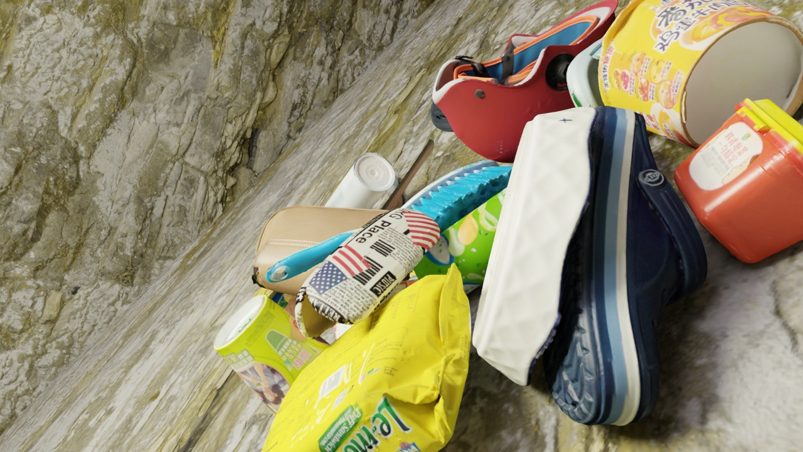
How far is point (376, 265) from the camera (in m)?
0.501
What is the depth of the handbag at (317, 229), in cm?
76.3
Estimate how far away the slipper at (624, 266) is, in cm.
40.8
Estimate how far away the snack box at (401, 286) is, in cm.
60.7
